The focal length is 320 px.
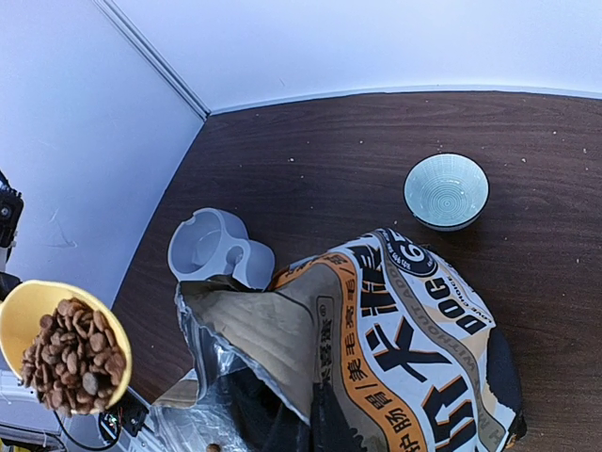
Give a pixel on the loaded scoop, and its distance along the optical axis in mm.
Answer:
(68, 353), 94 mm

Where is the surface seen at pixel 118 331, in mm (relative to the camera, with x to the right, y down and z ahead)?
(-72, 41, 103)

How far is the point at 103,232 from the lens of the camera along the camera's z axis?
678 millimetres

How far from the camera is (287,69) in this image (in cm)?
65.6

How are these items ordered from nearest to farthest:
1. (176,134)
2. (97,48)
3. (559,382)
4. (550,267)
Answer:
(559,382), (550,267), (97,48), (176,134)

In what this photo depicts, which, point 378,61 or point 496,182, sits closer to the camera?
point 496,182

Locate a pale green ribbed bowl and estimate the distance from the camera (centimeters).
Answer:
[446,191], 40.4 centimeters

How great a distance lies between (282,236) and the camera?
52.5 cm

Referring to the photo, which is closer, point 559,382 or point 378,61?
point 559,382

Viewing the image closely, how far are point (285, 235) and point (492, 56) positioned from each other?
0.487 m

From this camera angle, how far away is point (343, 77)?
24.61 inches

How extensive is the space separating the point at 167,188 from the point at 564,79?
91.7 centimetres

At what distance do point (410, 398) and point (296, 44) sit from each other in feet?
2.130

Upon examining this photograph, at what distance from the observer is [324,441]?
6.1cm

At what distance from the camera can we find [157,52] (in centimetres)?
70.9

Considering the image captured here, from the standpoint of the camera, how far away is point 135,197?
2.459ft

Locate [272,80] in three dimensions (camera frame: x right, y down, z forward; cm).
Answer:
(-7.9, -33.9, 70.1)

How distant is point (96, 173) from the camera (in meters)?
0.647

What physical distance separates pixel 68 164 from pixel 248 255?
1.658ft
